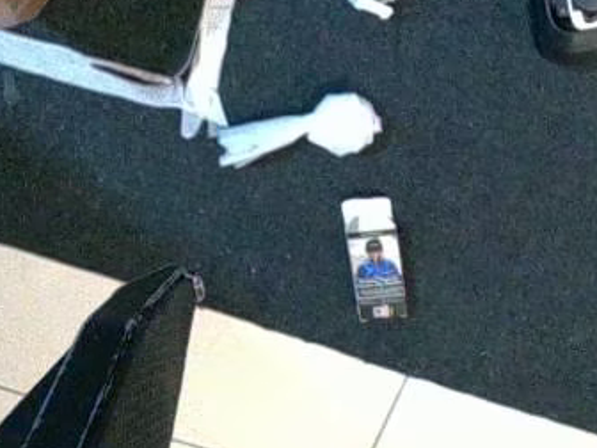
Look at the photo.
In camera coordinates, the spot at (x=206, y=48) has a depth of 24.2 inches.
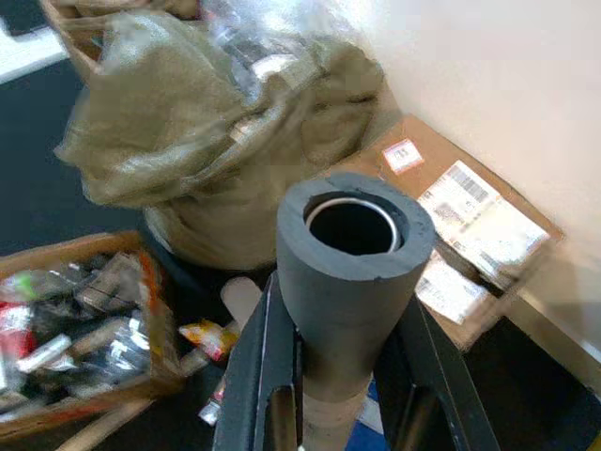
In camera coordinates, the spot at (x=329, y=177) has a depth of 3.0 inches.
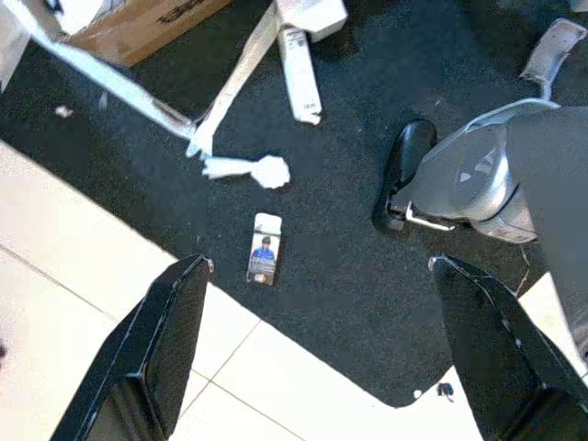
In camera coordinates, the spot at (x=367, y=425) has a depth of 29.4 inches.
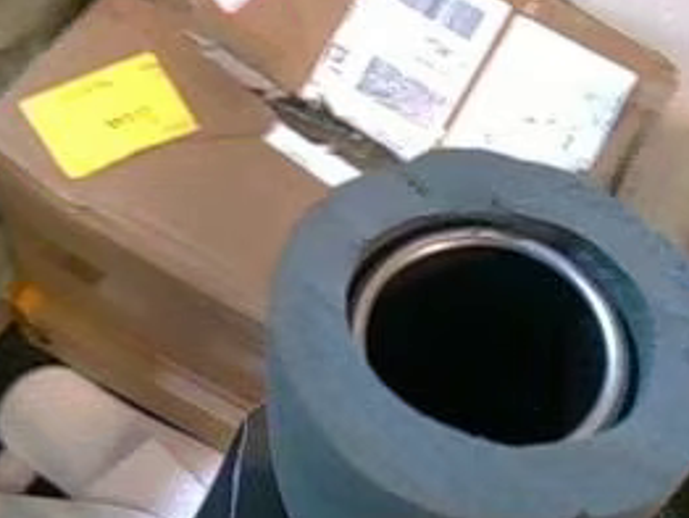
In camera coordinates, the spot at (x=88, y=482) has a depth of 33.5 inches.
